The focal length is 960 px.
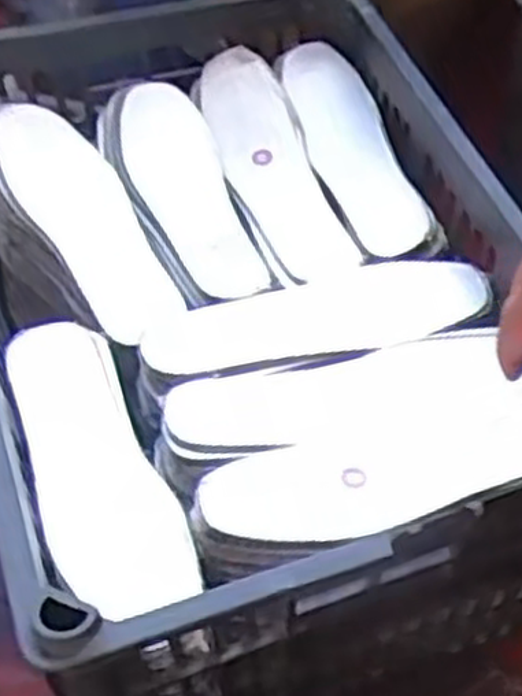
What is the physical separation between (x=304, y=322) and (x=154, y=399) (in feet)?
0.36

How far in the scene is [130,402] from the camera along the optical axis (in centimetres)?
64.4

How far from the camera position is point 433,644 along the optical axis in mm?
643

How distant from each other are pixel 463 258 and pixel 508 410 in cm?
14.6

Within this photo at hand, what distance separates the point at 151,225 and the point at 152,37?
0.17 meters

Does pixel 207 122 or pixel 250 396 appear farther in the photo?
pixel 207 122

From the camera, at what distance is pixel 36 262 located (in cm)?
72.2

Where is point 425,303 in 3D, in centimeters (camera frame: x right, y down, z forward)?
(11.0, -2.9, 63.1)

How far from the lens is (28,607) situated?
17.40 inches

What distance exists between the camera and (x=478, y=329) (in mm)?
608

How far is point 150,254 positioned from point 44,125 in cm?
13.5

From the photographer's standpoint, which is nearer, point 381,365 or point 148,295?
point 381,365

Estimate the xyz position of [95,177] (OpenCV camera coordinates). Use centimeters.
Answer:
(-12.1, -12.6, 74.2)

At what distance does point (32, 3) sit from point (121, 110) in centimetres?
26.7

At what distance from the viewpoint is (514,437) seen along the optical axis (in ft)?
1.77

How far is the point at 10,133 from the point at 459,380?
1.278ft

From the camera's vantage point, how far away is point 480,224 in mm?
652

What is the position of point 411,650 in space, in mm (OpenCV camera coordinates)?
(102, 204, 631)

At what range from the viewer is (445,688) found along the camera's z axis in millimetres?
681

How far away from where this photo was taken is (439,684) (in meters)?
0.68

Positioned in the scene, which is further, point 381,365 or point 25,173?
point 25,173
